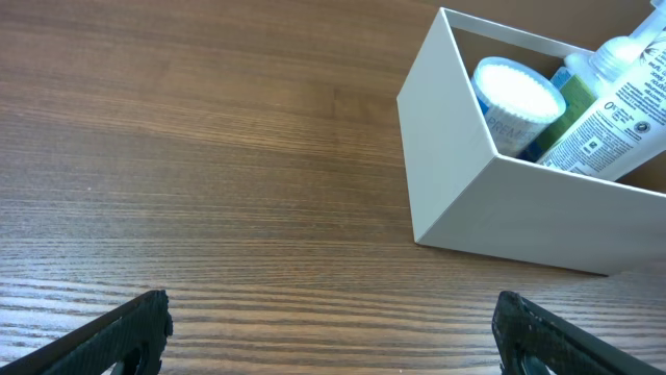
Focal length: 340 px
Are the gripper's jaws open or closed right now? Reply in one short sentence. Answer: The gripper is open, with its two jaws spread wide apart.
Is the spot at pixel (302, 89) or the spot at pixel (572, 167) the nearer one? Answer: spot at pixel (572, 167)
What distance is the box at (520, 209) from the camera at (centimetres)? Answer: 21.6
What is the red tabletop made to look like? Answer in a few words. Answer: It's brown, not red, with a wood-grain look.
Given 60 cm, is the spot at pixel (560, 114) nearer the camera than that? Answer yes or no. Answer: yes
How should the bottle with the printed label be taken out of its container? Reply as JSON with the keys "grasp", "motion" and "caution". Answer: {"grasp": "hold it around its body, near the raised end", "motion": "lift it up and out along its tilt", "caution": "avoid pressing the top and don't knock the items beside it"}
